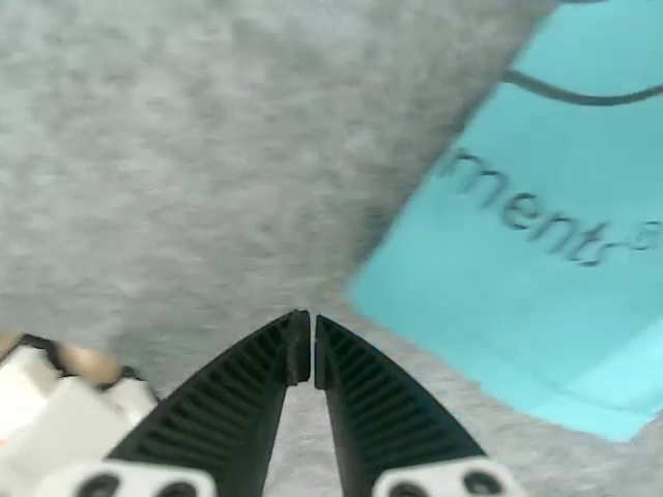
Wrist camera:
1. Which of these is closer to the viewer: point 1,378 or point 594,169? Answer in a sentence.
Point 594,169 is closer.
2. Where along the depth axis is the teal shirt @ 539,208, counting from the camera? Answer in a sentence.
That's 15.5 centimetres.
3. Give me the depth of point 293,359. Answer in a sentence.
Its depth is about 11.7 centimetres.
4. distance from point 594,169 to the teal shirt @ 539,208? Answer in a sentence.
I get 2.0 centimetres.
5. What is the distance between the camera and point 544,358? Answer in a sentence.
It's 17.8 centimetres away.
